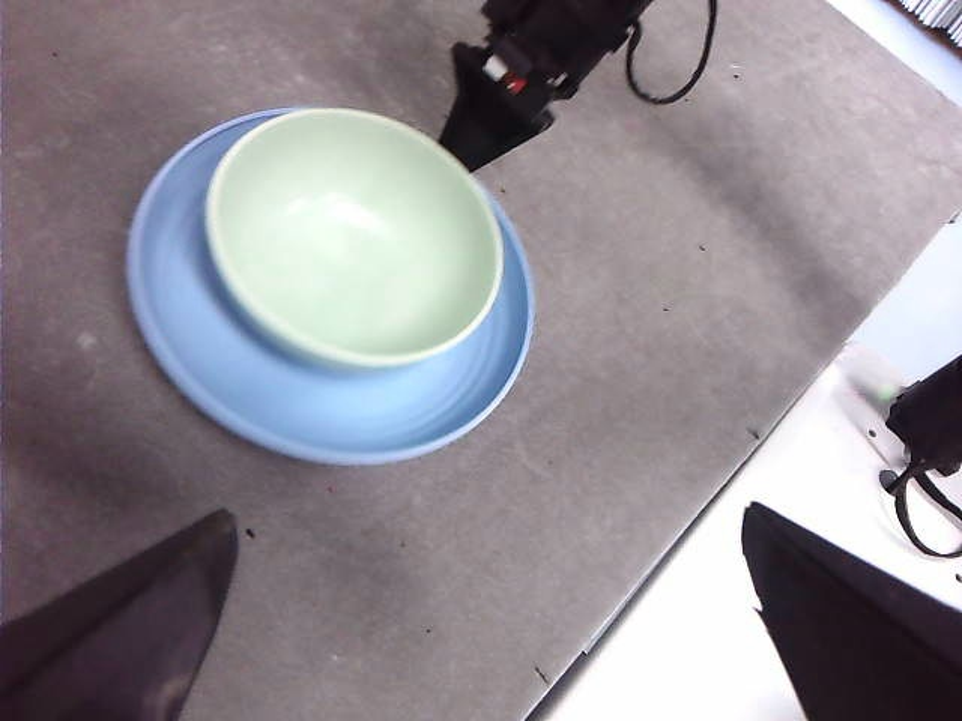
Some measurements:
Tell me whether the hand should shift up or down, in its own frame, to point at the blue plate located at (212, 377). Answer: Down.
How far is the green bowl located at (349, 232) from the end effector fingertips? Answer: 29.6 centimetres.
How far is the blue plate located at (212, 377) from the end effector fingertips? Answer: 24.3 centimetres.
